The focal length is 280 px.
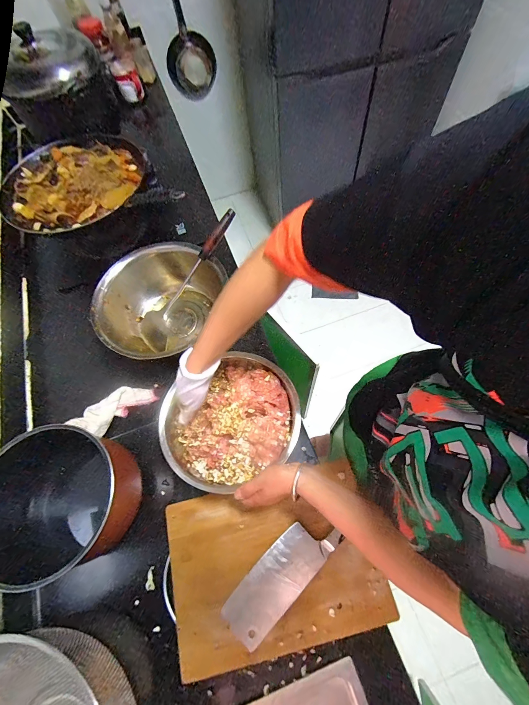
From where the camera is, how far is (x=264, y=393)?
51.4cm

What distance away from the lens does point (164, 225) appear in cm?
84.6

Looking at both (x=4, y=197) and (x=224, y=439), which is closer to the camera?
(x=224, y=439)

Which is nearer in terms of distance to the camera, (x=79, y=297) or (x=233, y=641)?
(x=233, y=641)

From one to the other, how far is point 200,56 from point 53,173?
1.096 m

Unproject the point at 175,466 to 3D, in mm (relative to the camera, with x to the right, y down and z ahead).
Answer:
(-153, 202, 486)

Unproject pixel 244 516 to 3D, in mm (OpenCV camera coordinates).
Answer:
(-36, 306, 506)

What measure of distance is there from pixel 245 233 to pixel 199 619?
183.2cm

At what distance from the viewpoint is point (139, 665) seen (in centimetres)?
41.0

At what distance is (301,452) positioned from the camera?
551 mm

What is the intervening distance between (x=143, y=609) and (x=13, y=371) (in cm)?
67.0

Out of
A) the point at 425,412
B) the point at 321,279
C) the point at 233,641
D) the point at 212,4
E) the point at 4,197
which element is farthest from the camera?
the point at 212,4

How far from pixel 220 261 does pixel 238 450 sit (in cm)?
41.1

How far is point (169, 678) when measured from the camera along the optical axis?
0.416m

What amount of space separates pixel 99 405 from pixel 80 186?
0.542 meters

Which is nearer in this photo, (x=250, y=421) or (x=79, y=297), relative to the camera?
(x=250, y=421)

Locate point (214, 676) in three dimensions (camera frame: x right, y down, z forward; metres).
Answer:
(-0.077, 0.506, 0.411)

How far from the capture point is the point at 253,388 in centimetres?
51.0

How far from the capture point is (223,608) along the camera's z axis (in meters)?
0.445

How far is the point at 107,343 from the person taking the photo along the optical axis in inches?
22.88

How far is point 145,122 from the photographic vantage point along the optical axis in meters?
1.197

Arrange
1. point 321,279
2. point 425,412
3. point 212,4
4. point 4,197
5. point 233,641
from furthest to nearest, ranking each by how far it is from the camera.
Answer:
point 212,4 → point 4,197 → point 233,641 → point 321,279 → point 425,412

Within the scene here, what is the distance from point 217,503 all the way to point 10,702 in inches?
13.16
